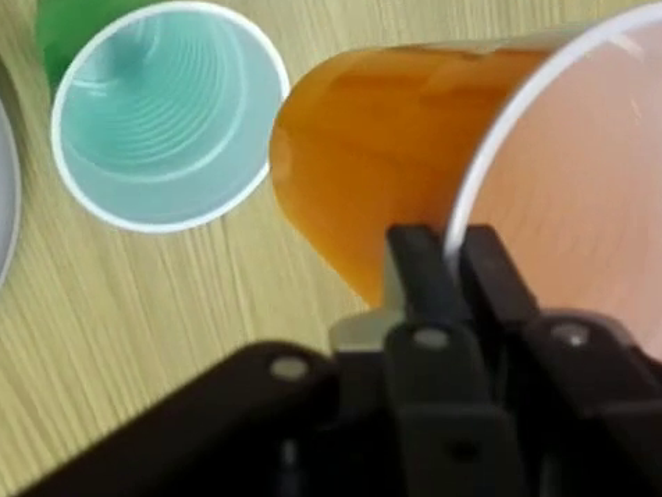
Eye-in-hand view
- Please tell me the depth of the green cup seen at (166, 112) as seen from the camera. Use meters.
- Its depth is about 0.424 m.
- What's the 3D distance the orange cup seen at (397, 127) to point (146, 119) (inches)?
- Around 10.1 in, point to point.
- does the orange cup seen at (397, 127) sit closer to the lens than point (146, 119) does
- Yes
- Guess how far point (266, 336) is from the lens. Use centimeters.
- 59.5 cm or so.
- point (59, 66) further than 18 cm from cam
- Yes
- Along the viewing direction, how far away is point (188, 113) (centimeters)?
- 41.6 cm, roughly.
